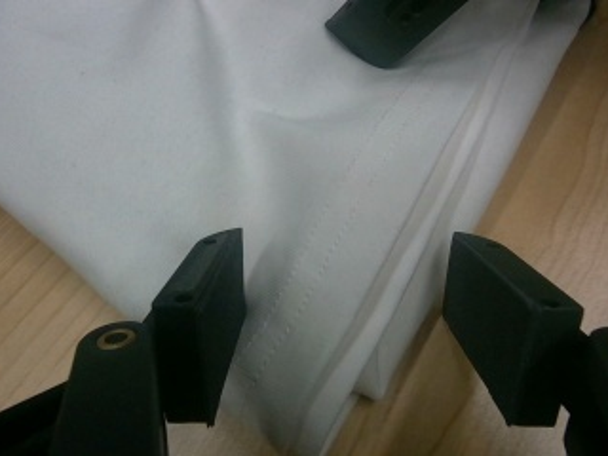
[request] Locate a white cloth with one point.
[reply] 217,133
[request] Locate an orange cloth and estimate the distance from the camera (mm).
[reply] The camera can't see the orange cloth from here.
